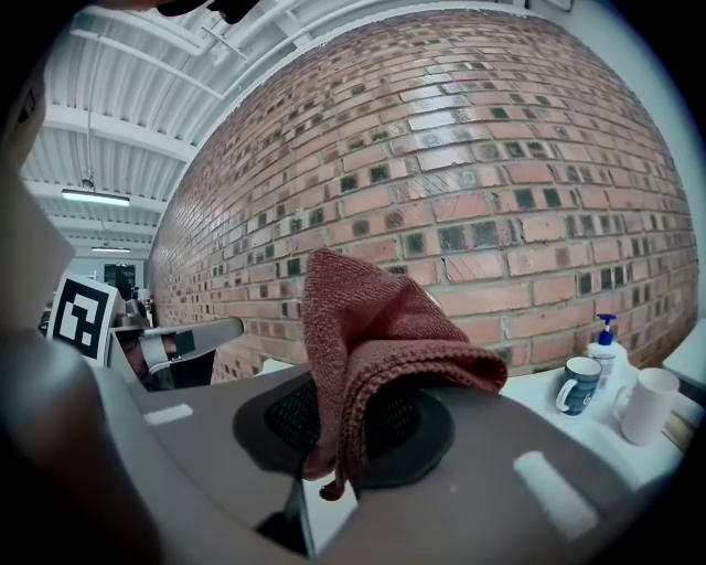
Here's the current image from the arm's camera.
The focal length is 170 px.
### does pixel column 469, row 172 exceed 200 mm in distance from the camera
yes

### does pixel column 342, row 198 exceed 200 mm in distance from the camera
yes

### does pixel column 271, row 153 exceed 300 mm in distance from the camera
yes

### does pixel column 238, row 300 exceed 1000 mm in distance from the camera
no

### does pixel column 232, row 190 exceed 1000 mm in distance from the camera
no

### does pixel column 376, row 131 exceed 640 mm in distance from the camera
no

